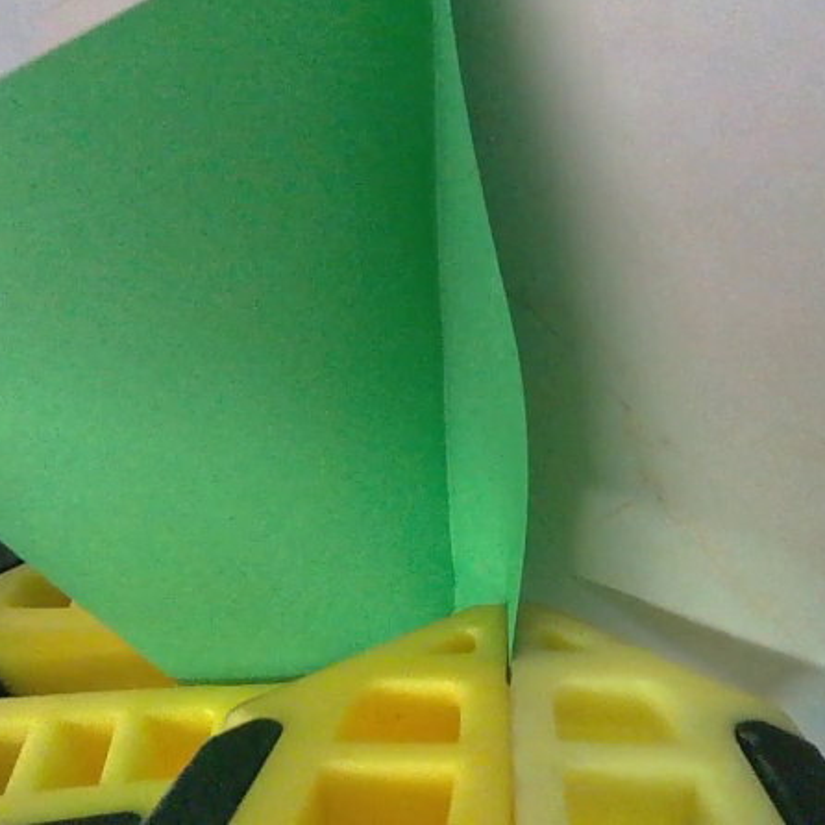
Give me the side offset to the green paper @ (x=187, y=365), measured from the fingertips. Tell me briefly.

Measured sideways from the fingers, the position of the green paper @ (x=187, y=365) is 3.7 cm left.

